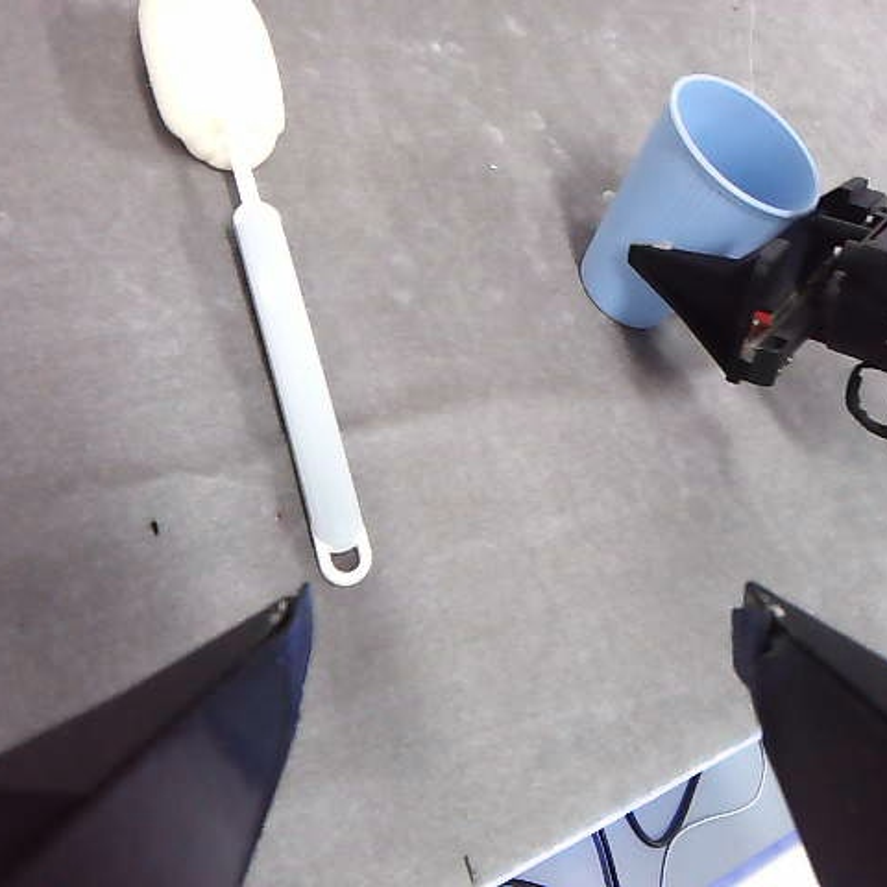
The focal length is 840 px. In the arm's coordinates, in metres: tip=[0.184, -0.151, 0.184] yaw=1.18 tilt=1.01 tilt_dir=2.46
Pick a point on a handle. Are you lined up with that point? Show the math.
Handle: at (303, 396)
Going straight down, the gripper lands at: (288, 814)
Error right in the picture: about -0.021 m
Error up in the picture: about 0.147 m
Picture right, in the arm's axes = (cos(yaw), sin(yaw)) = (cos(1.18), sin(1.18)) = (0.381, 0.925)
Picture up, in the arm's axes = (-sin(yaw), cos(yaw)) = (-0.925, 0.381)
Move = error right * picture right + error up * picture up = -0.021 * (0.381, 0.925) + 0.147 * (-0.925, 0.381) = (-0.144, 0.037) m
New position = tip + move = (0.184, -0.151) + (-0.144, 0.037) = (0.040, -0.114) m
Length of the move = sqrt((-0.144)^2 + 0.037^2) = 0.149 m
Lined up (within 0.02 m)? 0.149 >= 0.02, so no
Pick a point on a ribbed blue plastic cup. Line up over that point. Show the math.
Ribbed blue plastic cup: at (679, 185)
Going straight down, the gripper lands at: (288, 814)
Error right in the picture: about 0.108 m
Error up in the picture: about 0.244 m
Picture right, in the arm's axes = (cos(yaw), sin(yaw)) = (cos(1.18), sin(1.18)) = (0.381, 0.925)
Picture up, in the arm's axes = (-sin(yaw), cos(yaw)) = (-0.925, 0.381)
Move = error right * picture right + error up * picture up = 0.108 * (0.381, 0.925) + 0.244 * (-0.925, 0.381) = (-0.185, 0.193) m
New position = tip + move = (0.184, -0.151) + (-0.185, 0.193) = (-0.001, 0.042) m
Length of the move = sqrt((-0.185)^2 + 0.193^2) = 0.267 m
Lined up already (within 0.02 m)? 0.267 >= 0.02, so no
